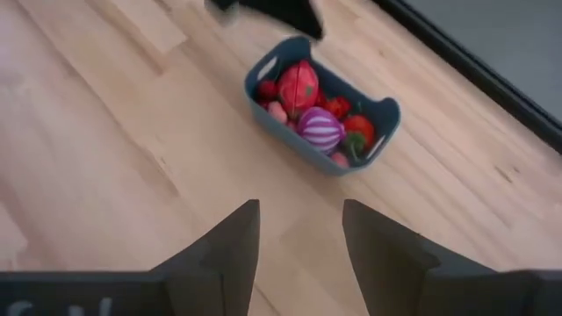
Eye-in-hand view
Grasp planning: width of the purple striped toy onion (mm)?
Approximately 48 millimetres.
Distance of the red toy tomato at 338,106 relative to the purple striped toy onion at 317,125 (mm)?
Approximately 55 millimetres.
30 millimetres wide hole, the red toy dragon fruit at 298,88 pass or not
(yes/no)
No.
